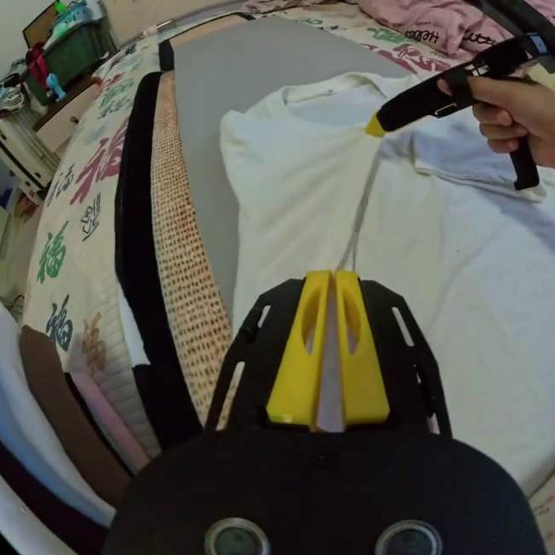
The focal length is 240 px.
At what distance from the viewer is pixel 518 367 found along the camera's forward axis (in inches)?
6.61

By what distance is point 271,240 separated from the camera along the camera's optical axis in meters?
0.270

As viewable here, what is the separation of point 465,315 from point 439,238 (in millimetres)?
93

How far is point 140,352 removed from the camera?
0.841 feet

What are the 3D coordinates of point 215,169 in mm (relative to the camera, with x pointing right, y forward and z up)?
(-96, 331, 155)

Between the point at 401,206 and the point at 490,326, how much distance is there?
175 millimetres

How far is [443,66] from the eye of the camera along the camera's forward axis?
401 mm

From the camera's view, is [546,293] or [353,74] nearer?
[546,293]

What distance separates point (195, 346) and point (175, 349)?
0.088 feet

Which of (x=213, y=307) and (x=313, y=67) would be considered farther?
(x=313, y=67)

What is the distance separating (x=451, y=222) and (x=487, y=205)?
0.077 meters

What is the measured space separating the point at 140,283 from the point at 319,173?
266 millimetres

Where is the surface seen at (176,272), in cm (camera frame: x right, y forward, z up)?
(-12.3, 28.4, 0.5)

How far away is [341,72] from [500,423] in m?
0.674

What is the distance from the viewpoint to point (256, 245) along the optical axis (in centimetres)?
27.1

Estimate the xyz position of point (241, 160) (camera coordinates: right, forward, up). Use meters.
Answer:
(-0.057, 0.322, 0.164)

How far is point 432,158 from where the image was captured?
0.881 ft

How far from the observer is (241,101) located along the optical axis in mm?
400

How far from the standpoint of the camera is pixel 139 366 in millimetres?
251

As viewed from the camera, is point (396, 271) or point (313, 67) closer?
point (396, 271)

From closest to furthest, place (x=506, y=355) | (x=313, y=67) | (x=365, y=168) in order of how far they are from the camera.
(x=506, y=355)
(x=365, y=168)
(x=313, y=67)

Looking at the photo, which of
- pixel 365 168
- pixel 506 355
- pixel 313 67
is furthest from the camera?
pixel 313 67

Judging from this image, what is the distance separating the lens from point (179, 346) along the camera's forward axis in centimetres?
25.1
